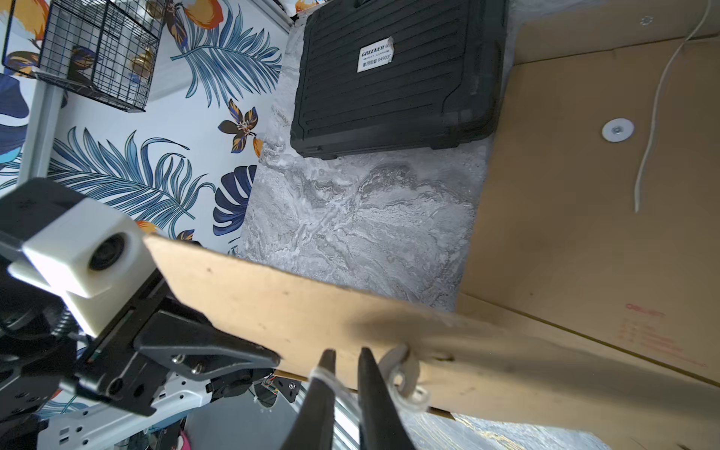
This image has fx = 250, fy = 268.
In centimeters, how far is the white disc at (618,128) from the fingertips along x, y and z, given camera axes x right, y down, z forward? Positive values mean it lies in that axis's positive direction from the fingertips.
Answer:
(29.9, -14.5, 18.3)
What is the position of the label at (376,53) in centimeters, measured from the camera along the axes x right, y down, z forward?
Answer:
(4.4, -24.9, 40.3)
